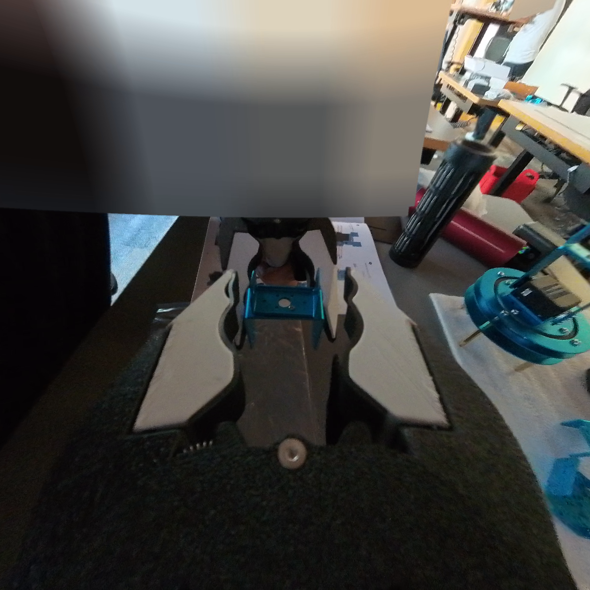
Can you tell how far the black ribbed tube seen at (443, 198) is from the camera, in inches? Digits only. 13.1
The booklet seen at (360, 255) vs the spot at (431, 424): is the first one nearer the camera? no
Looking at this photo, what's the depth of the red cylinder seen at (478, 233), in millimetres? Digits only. 437
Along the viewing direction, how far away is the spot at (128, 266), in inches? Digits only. 51.5
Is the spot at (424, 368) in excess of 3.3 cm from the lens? yes
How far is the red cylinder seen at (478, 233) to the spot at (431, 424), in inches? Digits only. 19.5
